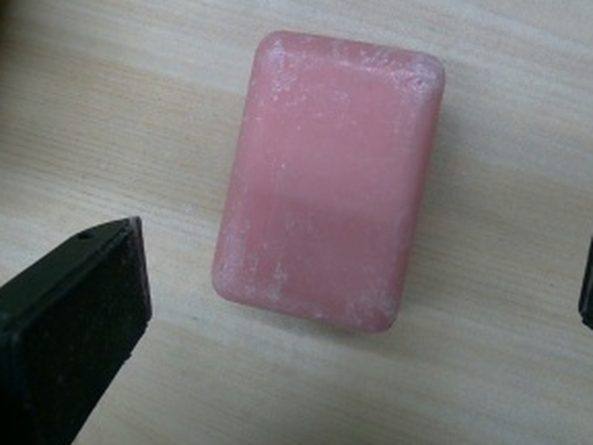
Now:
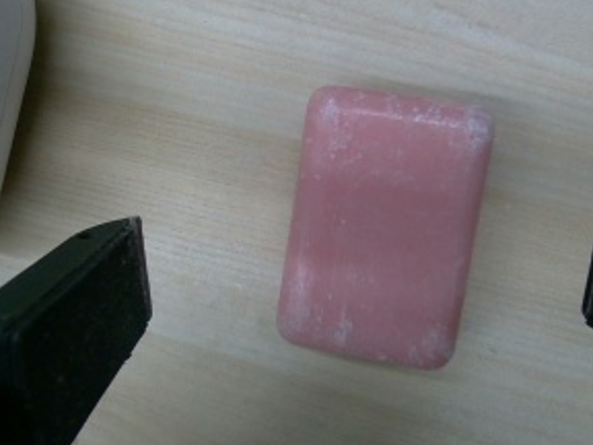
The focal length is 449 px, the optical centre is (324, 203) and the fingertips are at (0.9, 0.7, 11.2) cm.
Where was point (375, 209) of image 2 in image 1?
[317, 154]
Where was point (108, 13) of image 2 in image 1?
out of view
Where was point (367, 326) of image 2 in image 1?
[303, 278]
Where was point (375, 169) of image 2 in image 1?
[319, 113]
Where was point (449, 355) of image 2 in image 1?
[391, 316]
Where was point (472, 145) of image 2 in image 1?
[419, 90]
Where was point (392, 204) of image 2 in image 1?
[334, 150]
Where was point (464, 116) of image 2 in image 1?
[412, 61]
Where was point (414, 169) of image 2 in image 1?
[359, 114]
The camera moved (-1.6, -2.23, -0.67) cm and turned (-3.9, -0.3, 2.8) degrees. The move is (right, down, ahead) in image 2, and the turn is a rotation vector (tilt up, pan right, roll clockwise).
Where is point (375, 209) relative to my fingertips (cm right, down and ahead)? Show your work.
In image 1: (317, 154)
Lens distortion: small
With the camera's turn undone = (317, 154) rotated by (3.9, 0.3, -2.8) degrees = (316, 123)
Shift in y = 123 - 209 = -86 px
Pixels from centre = 123 - 203 = -80 px
Depth = (focal length · move down - pixels from centre · move ahead) / shift = (449 · (-2.23) - (-80) · (-0.67)) / (-86) = (-1001.27 - 53.6) / (-86) = -1054.87 / (-86) = 12.3 cm
Right of the camera = (x - centre x) · depth / focal length = (375 - 324) · 12.3 / 449 = 1.4 cm
Down from the camera = (y - centre y) · depth / focal length = (209 - 203) · 12.3 / 449 = 0.2 cm
From the fingertips = (right, down, depth) - fingertips = (1.4, 0.2, 12.3) - (0.9, 0.7, 11.2) = (0.5, -0.5, 1.1) cm
Would the fingertips close on that exact spot? maybe
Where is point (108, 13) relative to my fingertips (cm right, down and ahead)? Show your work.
In image 1: out of view, so can't triangulate
Depth by eye ≈ 16.0 cm
Right of the camera = (x - centre x) · depth / focal length = (108 - 324) · 16.0 / 449 = -7.7 cm
Down from the camera = (y - centre y) · depth / focal length = (13 - 203) · 16.0 / 449 = -6.8 cm
From the fingertips = (right, down, depth) - fingertips = (-7.7, -6.8, 16.0) - (0.9, 0.7, 11.2) = (-8.6, -7.5, 4.8) cm
Would the fingertips close on that exact spot? no
